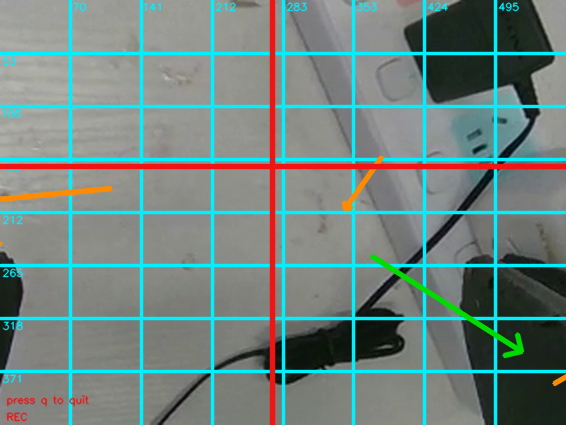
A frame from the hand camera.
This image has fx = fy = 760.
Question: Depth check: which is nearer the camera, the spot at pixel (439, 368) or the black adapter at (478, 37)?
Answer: the black adapter at (478, 37)

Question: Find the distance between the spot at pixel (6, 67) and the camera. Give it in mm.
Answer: 284 mm

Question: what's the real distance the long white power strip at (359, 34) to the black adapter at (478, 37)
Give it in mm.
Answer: 52 mm

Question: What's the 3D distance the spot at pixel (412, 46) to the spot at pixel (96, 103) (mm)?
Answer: 130 mm

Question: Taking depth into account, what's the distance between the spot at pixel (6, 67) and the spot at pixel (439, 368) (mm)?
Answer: 230 mm

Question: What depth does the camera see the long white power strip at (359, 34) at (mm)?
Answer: 306 mm

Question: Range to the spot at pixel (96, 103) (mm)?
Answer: 297 mm

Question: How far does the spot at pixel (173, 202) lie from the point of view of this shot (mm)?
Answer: 308 mm

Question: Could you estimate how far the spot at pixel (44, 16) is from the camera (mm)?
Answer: 288 mm

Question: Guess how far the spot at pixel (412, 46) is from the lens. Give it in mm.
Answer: 310 mm

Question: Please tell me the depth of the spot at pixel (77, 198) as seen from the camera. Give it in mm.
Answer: 295 mm

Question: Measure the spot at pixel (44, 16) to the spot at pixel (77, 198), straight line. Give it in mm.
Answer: 72 mm

